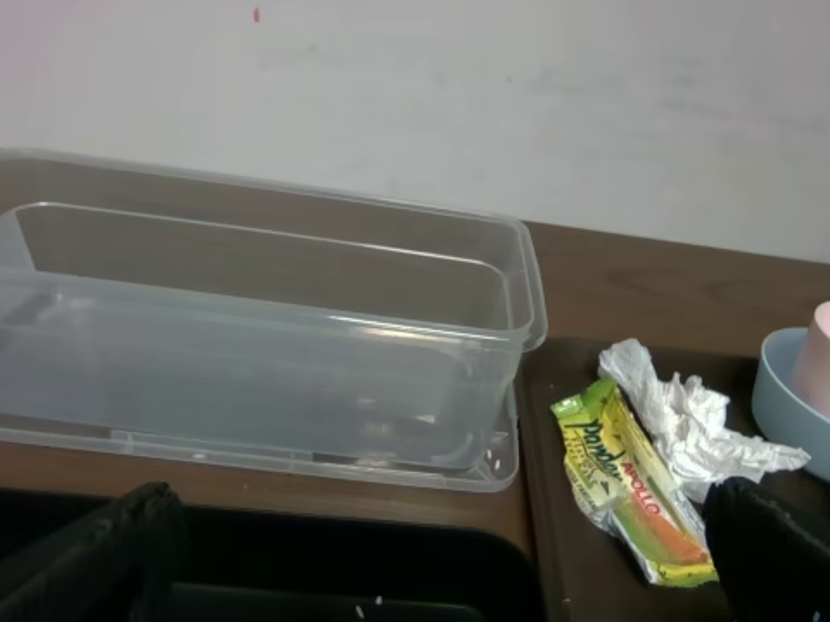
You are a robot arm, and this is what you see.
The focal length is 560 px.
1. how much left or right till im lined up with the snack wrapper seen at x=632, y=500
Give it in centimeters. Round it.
Around 10 cm to the right.
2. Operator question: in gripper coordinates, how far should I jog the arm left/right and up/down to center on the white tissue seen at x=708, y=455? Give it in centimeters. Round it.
The gripper should go 15 cm to the right and 14 cm down.
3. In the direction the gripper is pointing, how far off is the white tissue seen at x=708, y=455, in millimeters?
Approximately 178 mm.
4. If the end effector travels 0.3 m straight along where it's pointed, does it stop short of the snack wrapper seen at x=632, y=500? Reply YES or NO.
NO
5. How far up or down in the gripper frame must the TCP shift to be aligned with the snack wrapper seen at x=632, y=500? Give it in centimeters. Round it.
Move the gripper 15 cm down.
